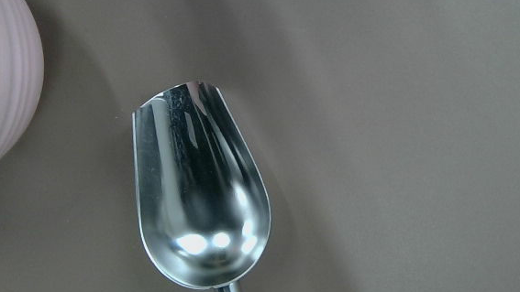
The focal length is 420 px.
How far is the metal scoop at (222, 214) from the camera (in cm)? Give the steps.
True span ≈ 9.6 cm
Endpoints: (139, 224), (270, 209)
Span in pixels = √((270 − 139)² + (224 − 209)²) = 132 px
Distance = focal length × true span / span in pixels = 420 × 9.6 / 132 = 30.5 cm
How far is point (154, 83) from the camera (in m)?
0.33
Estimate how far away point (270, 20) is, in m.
0.31
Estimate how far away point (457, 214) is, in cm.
30.7
